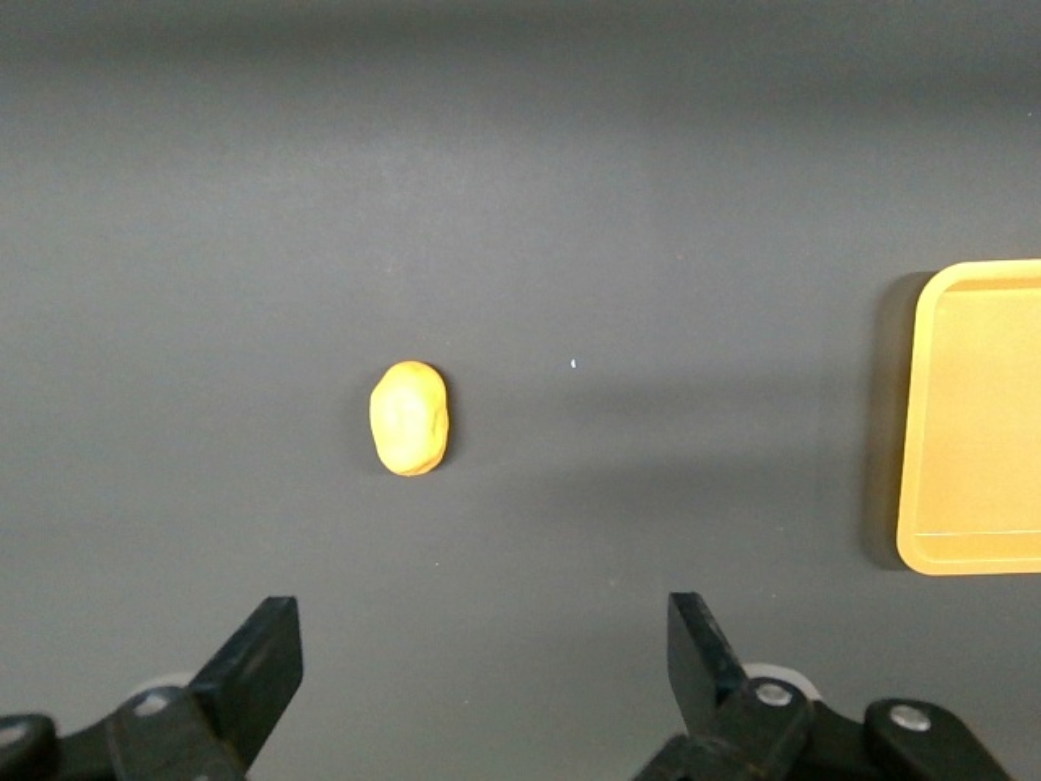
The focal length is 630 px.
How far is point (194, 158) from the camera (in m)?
0.499
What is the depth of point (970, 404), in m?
0.525
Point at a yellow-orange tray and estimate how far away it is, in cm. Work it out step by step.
Pixel: (970, 488)
Edges: (969, 262), (969, 573)
Span in pixels = 573 − 262 = 311 px
Physical span ≈ 26.5 cm
Depth = focal length × physical span ÷ span in pixels = 630 × 26.5 ÷ 311 = 53.7 cm
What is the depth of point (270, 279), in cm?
51.9
